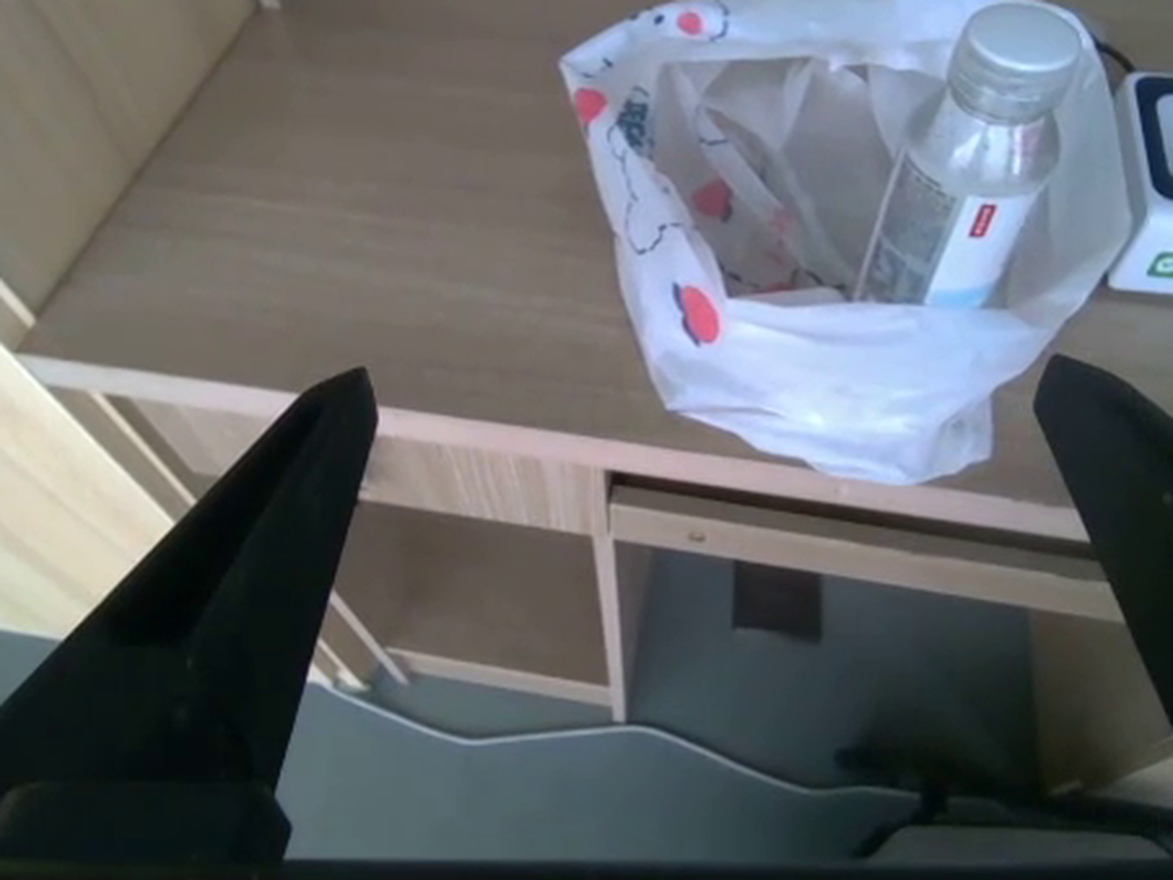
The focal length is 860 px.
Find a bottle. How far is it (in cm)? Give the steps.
Pixel: (982, 136)
Opposite edges: (926, 305), (1031, 6)
Size in the image = √((1031 − 926)² + (305 − 6)²) = 317 px
True size ≈ 11.4 cm
Depth = focal length × true size ÷ size in the image = 860 × 11.4 ÷ 317 = 30.9 cm
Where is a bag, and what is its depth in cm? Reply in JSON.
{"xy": [753, 86], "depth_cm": 54.6}
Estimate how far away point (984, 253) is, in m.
0.332
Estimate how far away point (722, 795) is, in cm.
100.4
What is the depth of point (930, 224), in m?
0.330
